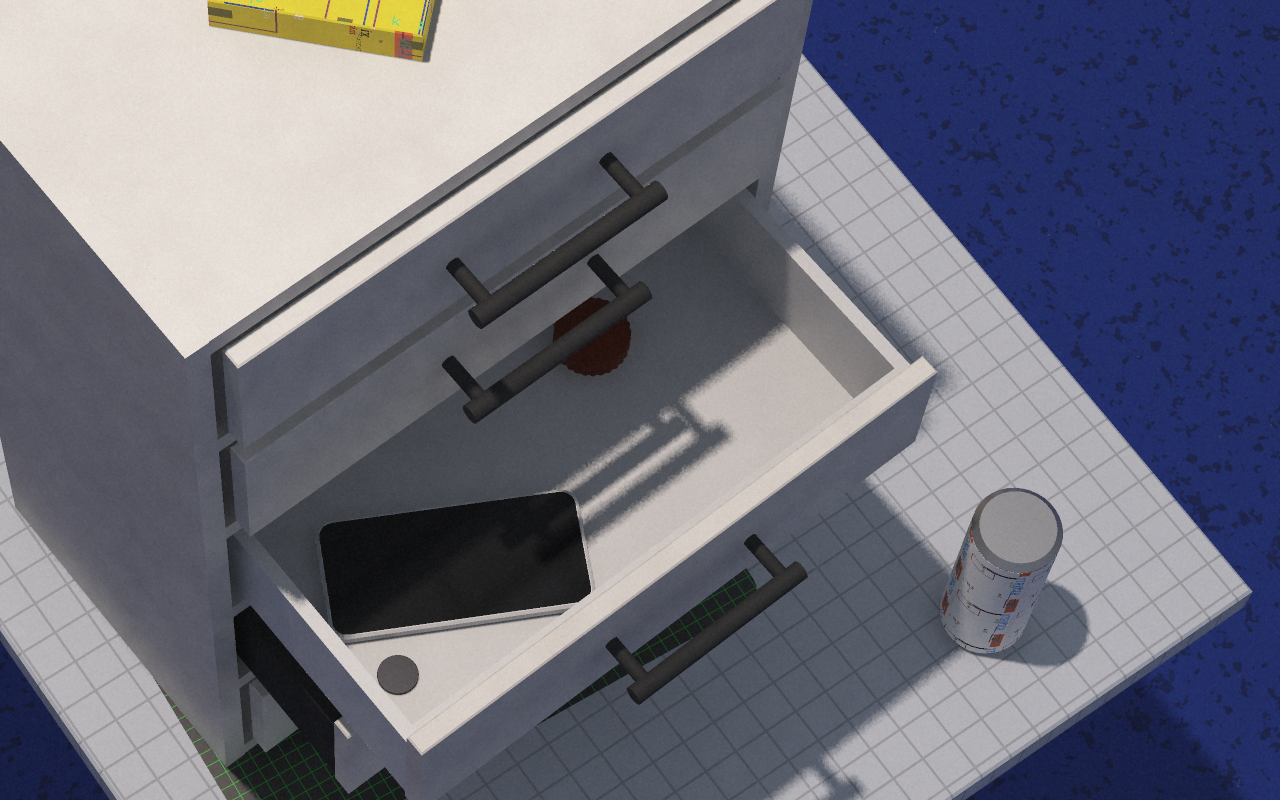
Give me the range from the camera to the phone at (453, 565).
About 1.9 m
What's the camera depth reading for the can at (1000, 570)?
About 2.0 m
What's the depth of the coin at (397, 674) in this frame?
About 1.9 m
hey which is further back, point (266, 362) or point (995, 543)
Point (995, 543)
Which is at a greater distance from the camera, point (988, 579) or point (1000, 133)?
Point (1000, 133)
